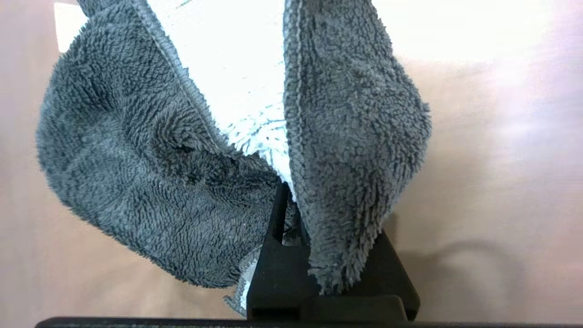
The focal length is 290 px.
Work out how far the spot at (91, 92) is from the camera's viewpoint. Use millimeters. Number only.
116

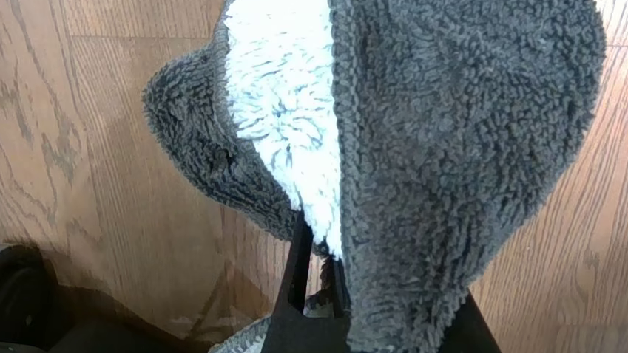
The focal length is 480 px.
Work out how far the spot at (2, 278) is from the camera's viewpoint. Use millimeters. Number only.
454

